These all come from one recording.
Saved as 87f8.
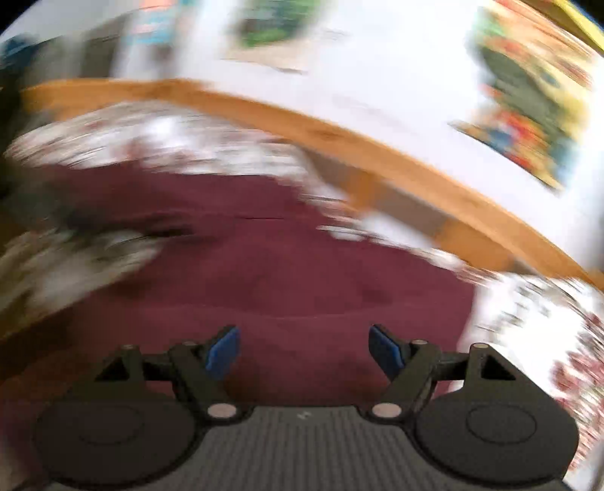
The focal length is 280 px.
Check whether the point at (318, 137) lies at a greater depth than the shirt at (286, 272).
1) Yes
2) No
1
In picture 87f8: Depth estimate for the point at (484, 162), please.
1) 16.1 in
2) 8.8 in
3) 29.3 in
1
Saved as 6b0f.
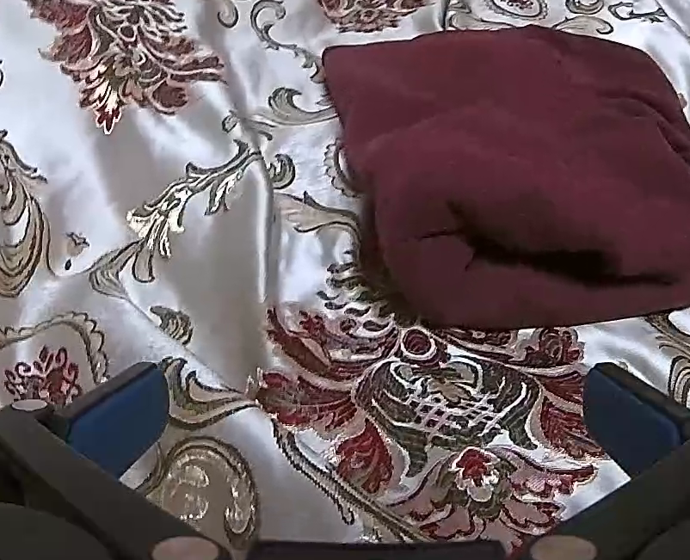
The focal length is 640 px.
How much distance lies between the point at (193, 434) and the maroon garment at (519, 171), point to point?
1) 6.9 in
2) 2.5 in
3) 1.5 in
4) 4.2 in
1
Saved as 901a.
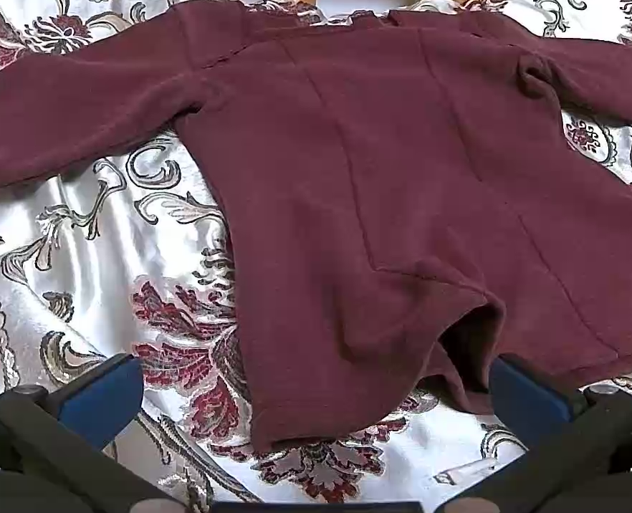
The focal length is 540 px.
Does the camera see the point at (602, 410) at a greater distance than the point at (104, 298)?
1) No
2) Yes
1
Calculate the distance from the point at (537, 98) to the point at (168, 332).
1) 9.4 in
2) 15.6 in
2
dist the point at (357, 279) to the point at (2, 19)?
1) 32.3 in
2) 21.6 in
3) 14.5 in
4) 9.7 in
3
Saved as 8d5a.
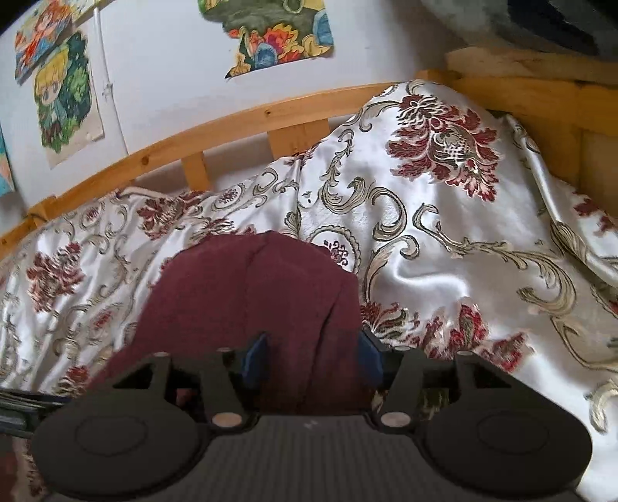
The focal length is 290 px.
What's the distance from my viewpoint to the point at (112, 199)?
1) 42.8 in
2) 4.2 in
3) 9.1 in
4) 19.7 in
4
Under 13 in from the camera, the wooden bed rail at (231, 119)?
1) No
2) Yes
1
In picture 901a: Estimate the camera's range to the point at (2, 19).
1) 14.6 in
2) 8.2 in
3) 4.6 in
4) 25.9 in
1
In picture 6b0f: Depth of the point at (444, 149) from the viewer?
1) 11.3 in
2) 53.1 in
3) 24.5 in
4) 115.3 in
1
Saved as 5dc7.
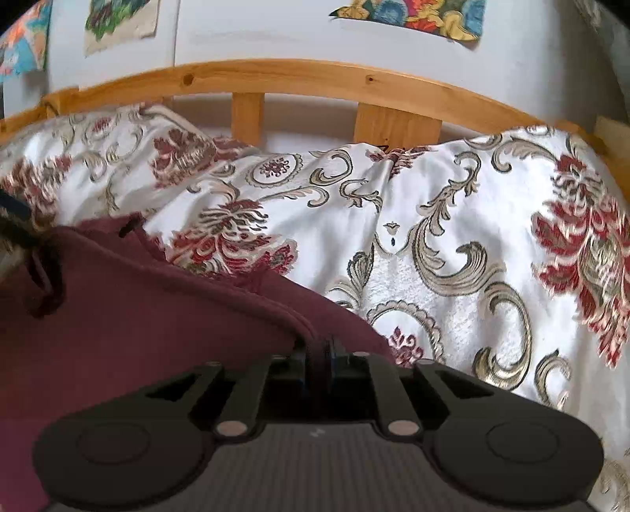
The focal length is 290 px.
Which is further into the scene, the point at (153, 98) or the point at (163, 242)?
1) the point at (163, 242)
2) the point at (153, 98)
2
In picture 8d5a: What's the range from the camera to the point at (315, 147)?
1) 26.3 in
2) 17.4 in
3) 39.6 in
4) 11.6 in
2
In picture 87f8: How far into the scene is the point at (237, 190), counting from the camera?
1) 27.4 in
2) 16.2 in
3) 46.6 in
2
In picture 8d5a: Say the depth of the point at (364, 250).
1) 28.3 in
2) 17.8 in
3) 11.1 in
3
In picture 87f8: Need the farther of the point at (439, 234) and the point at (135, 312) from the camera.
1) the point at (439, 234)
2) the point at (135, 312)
1
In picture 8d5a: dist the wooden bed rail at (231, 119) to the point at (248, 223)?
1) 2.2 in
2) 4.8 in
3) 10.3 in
3
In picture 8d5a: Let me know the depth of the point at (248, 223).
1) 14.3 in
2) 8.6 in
1
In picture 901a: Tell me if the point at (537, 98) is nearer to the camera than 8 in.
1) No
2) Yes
1
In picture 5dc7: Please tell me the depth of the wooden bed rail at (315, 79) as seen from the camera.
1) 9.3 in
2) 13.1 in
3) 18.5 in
2
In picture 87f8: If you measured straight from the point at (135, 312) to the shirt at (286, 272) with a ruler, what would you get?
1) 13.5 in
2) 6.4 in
2
